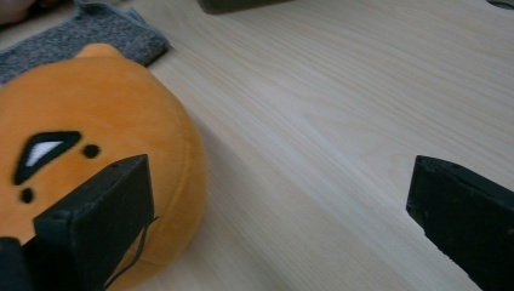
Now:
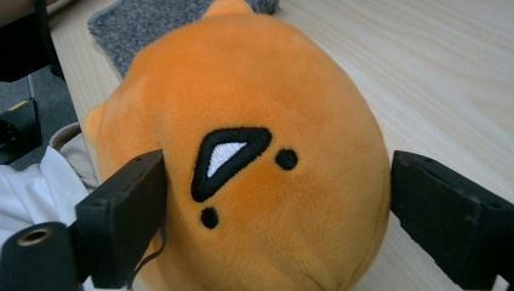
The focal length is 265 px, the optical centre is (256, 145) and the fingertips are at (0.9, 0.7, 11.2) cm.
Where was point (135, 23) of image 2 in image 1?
[37, 62]
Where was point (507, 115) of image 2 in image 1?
[325, 123]
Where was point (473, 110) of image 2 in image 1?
[304, 121]
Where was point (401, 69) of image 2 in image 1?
[259, 93]
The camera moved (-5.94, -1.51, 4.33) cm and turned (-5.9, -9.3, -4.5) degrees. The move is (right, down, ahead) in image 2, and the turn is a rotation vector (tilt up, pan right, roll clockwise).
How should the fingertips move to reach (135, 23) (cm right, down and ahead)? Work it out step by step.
Match in image 1: (37, 62)
Lens distortion: small
Without the rotation = (37, 62) rotated by (5.9, 9.3, 4.5) degrees = (102, 27)
Disparity in x = 102 − 135 = -33 px
Pixels from centre = 102 − 256 = -154 px
Depth = (focal length × move right − pixels from centre × move ahead) ÷ disparity = (265 × (-5.94) − (-154) × 4.33) ÷ (-33) = (-1574.1 − (-666.82)) ÷ (-33) = -907.28 ÷ (-33) = 27.5 cm
Right of the camera ≈ -12.7 cm
Down from the camera ≈ -12.7 cm
From the fingertips = (right, down, depth) − fingertips = (-12.7, -12.7, 27.5) − (0.9, 0.7, 11.2) = (-13.6, -13.4, 16.3) cm
Would the fingertips close on that exact spot? no
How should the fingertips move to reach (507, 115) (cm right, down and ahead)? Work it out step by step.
Match in image 1: (325, 123)
Lens distortion: small
Without the rotation = (325, 123) rotated by (5.9, 9.3, 4.5) degrees = (377, 101)
Disparity in x = 377 − 507 = -130 px
Pixels from centre = 377 − 256 = 121 px
Depth = (focal length × move right − pixels from centre × move ahead) ÷ disparity = (265 × (-5.94) − 121 × 4.33) ÷ (-130) = (-1574.1 − 523.93) ÷ (-130) = -2098.03 ÷ (-130) = 16.1 cm
Right of the camera ≈ 15.4 cm
Down from the camera ≈ -1.8 cm
From the fingertips = (right, down, depth) − fingertips = (15.4, -1.8, 16.1) − (0.9, 0.7, 11.2) = (14.5, -2.5, 4.9) cm
Would the fingertips close on that exact spot? no
